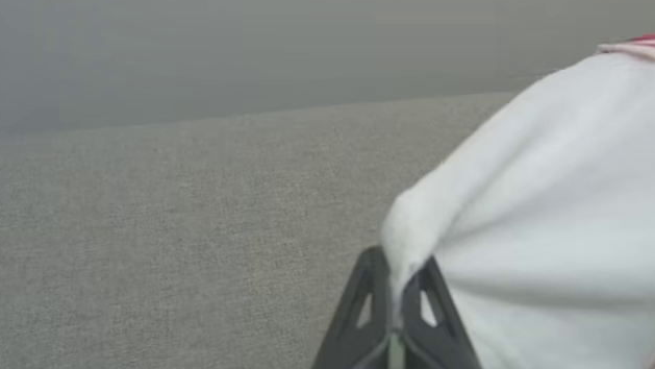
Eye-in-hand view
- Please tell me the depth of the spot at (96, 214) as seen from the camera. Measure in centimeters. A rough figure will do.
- Approximately 34 centimeters.
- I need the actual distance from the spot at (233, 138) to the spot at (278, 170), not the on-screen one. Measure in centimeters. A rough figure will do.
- I get 5 centimeters.
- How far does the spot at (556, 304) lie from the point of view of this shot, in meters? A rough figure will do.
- Approximately 0.13 meters.
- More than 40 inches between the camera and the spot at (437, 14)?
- No.
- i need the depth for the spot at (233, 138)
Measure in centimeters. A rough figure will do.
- It's about 41 centimeters away.
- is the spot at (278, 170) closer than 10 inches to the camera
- No.
